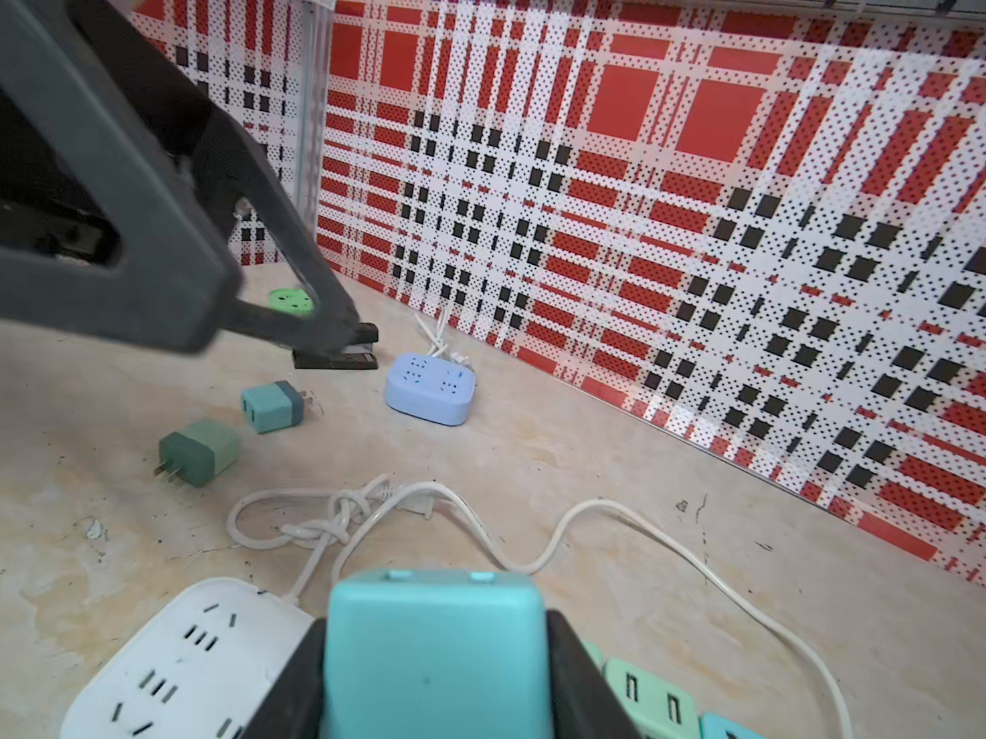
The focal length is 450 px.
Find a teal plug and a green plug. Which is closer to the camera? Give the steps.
Teal plug: at (269, 402), depth ~ 41.0 cm
Green plug: at (199, 449), depth ~ 33.7 cm
Comparison: 33.7 < 41.0
Closer: green plug
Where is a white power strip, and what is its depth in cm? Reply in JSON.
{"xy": [158, 717], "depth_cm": 18.9}
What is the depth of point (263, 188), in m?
0.146
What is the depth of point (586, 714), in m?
0.068
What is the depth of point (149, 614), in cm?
25.6
